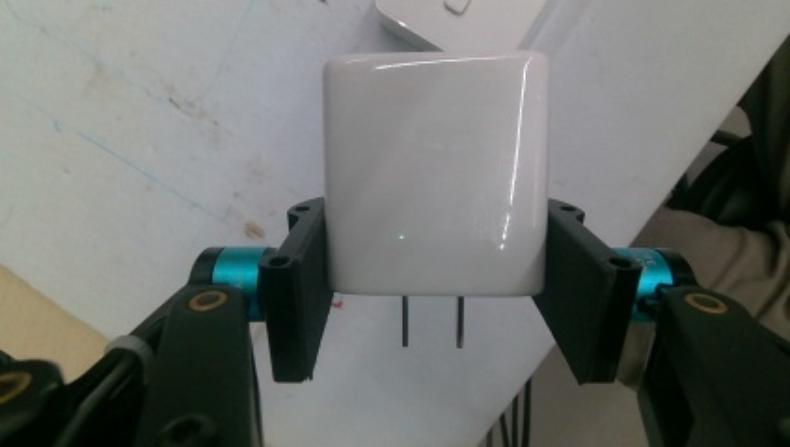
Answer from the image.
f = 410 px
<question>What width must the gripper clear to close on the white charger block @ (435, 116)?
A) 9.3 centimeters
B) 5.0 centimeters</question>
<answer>B</answer>
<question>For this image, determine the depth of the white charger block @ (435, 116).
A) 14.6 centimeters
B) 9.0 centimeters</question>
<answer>B</answer>
